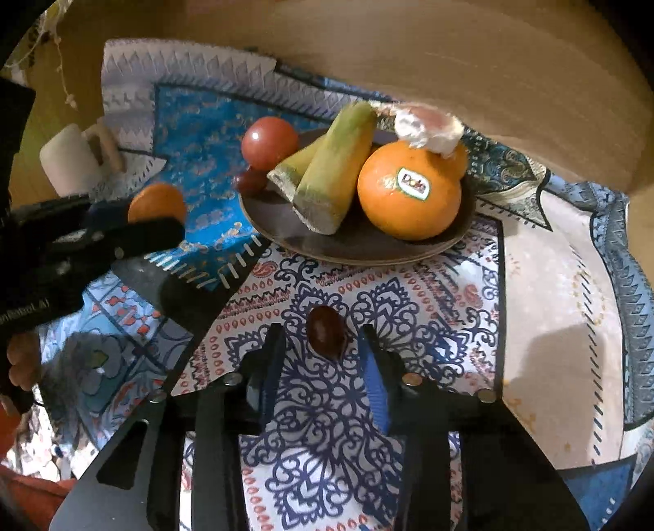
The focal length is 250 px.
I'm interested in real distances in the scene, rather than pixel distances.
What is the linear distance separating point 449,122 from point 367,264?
0.324 feet

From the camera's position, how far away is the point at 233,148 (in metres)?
0.268

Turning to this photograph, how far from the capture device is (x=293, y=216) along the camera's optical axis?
0.182 m

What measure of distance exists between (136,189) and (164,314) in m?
0.229

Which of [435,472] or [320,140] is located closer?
[435,472]

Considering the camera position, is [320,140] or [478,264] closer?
[478,264]

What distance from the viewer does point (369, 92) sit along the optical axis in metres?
0.246

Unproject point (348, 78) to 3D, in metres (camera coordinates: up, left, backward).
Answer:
(0.248, -0.037, -0.254)

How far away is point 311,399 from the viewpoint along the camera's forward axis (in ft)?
0.366

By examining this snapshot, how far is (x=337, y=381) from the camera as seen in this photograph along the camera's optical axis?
0.116m

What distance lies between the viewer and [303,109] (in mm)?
266

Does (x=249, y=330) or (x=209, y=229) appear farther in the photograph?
(x=209, y=229)

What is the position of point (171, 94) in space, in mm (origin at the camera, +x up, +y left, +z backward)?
(213, 179, -208)

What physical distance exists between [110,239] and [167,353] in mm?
77

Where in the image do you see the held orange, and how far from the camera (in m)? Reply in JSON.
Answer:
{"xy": [156, 201], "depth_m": 0.110}

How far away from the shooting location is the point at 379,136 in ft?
0.786

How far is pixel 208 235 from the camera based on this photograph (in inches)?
7.50

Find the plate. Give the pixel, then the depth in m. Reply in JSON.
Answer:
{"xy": [359, 244], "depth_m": 0.156}

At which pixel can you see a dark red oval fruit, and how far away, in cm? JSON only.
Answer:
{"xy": [324, 333], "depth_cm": 12.1}

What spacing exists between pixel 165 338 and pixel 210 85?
26.6cm
